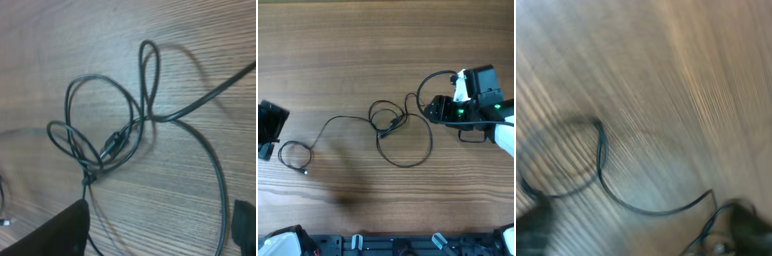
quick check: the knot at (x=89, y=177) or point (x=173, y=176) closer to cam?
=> Point (x=173, y=176) is the nearer one.
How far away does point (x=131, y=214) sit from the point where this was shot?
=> 23.1 centimeters or so.
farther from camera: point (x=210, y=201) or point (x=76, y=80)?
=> It would be point (x=76, y=80).
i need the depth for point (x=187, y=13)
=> Approximately 17.2 centimeters.
